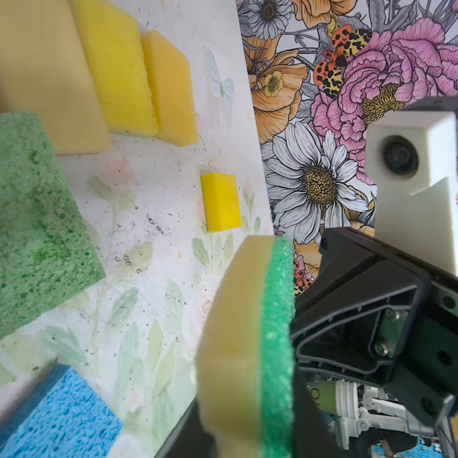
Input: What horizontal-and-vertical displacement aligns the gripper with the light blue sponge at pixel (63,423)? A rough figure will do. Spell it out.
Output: one hundred thirty-three millimetres left, one hundred fourteen millimetres down
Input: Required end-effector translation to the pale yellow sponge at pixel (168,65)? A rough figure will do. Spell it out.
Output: one hundred millimetres left, one hundred four millimetres up, two hundred ninety-seven millimetres forward
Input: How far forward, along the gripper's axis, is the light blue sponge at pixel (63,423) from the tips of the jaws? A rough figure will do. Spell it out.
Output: forty-two millimetres
